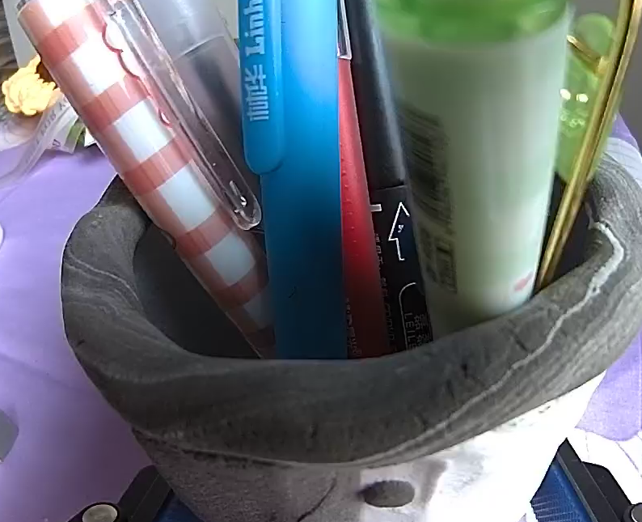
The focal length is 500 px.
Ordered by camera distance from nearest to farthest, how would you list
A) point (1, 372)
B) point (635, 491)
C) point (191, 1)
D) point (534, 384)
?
point (534, 384) → point (191, 1) → point (635, 491) → point (1, 372)

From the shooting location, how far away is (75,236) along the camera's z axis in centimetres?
5.8

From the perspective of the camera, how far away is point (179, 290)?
0.226 feet

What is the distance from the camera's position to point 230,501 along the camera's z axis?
50 mm

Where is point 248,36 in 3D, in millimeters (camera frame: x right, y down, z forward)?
(-9, -26, 54)

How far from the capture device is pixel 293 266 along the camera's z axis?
62mm

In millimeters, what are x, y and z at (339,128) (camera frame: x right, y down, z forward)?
(2, -16, 61)

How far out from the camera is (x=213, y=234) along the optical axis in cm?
6.3

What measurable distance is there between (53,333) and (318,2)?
18.7 centimetres

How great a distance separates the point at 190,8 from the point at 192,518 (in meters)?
0.092

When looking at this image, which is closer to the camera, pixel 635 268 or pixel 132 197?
pixel 635 268

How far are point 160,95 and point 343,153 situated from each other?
0.025m

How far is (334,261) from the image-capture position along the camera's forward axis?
6.3 centimetres

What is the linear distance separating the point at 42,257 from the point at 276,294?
0.730ft

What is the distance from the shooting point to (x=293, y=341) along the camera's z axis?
65mm

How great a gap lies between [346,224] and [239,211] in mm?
14

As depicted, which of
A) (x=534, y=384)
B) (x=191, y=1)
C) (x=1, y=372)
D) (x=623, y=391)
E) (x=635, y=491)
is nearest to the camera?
(x=534, y=384)

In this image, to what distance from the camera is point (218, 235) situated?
63 millimetres

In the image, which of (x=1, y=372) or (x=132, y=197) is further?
(x=1, y=372)

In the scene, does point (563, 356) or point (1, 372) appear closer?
point (563, 356)

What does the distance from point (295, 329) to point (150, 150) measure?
29 millimetres

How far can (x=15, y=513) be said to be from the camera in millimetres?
125

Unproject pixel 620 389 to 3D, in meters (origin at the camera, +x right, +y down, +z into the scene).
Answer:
(0.097, 0.042, 0.138)
